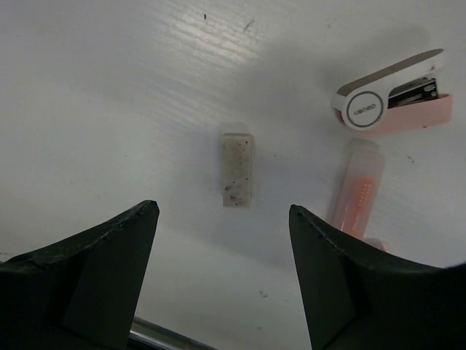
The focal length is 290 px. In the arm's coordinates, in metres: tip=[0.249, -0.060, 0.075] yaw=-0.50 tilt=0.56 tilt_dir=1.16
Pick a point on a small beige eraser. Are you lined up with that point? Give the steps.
Small beige eraser: at (237, 154)
Going straight down, the gripper lands at: (229, 175)
Offset right in the image ≈ 0.005 m
Offset up in the image ≈ 0.015 m
Image right, in the arm's axes = (cos(yaw), sin(yaw)) = (cos(-0.50), sin(-0.50)) = (0.878, -0.479)
Image up, in the arm's axes = (-sin(yaw), cos(yaw)) = (0.479, 0.878)
Move = offset right × image right + offset up × image up = 0.005 × (0.878, -0.479) + 0.015 × (0.479, 0.878) = (0.012, 0.011) m
New position = tip + move = (0.249, -0.060) + (0.012, 0.011) = (0.261, -0.049) m
Length of the move = √(0.012² + 0.011²) = 0.016 m
Lined up (within 0.02 m)? 0.016 < 0.02, so yes
